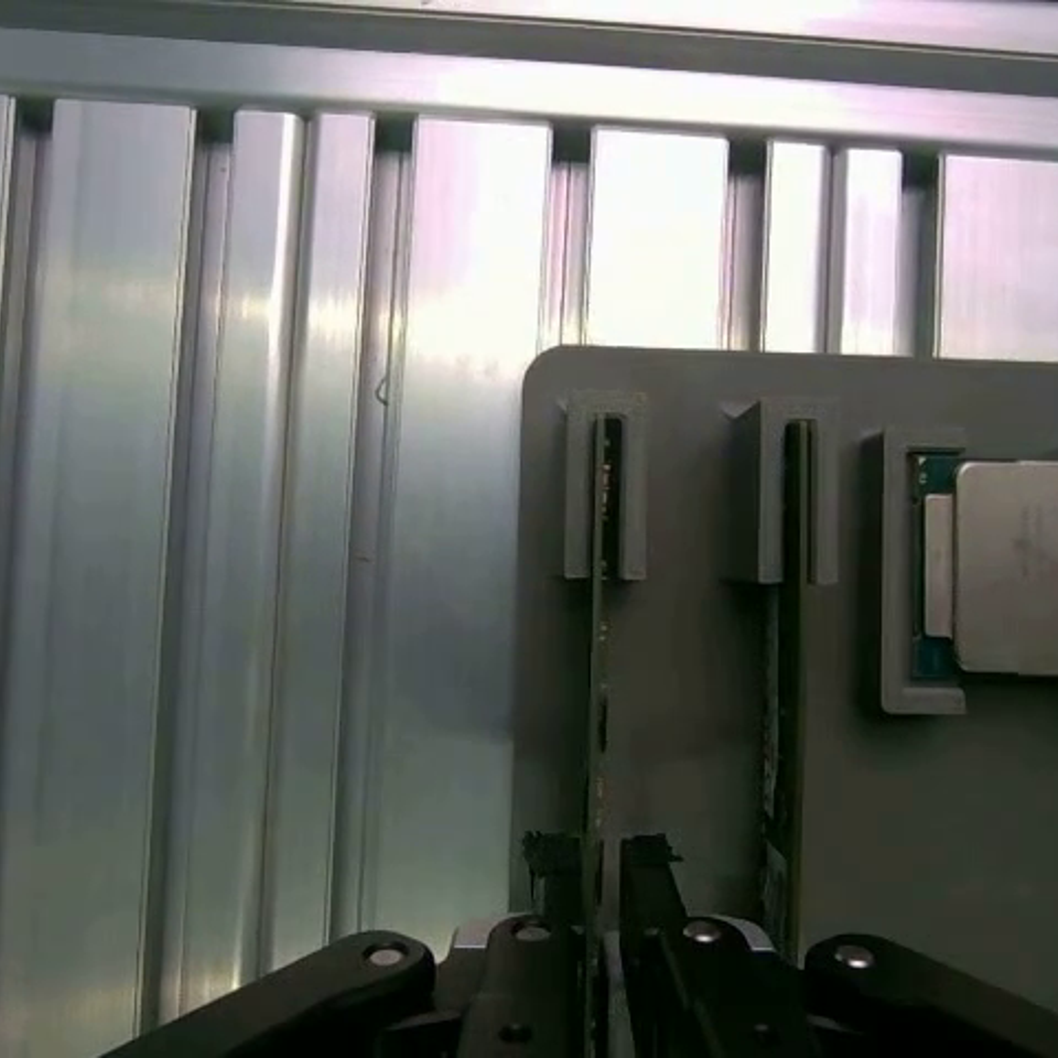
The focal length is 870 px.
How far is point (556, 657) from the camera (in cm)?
18.3
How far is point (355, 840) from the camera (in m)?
0.19
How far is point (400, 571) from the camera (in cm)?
18.8
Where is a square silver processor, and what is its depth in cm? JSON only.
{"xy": [1041, 563], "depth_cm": 17.1}
